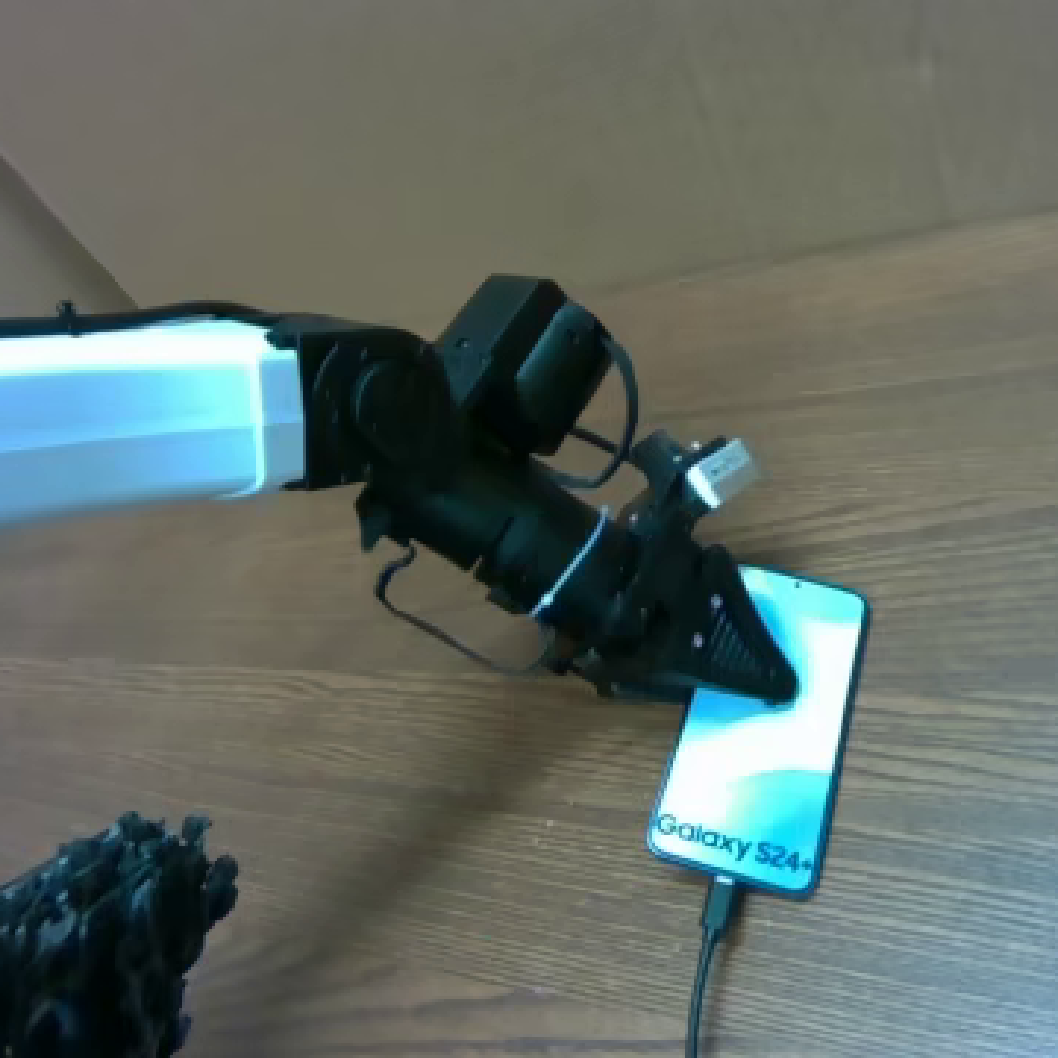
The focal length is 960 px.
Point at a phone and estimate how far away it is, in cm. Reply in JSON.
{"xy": [747, 792], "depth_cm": 43.6}
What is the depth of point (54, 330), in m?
0.305
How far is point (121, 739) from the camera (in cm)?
66.4
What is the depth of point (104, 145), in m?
0.833
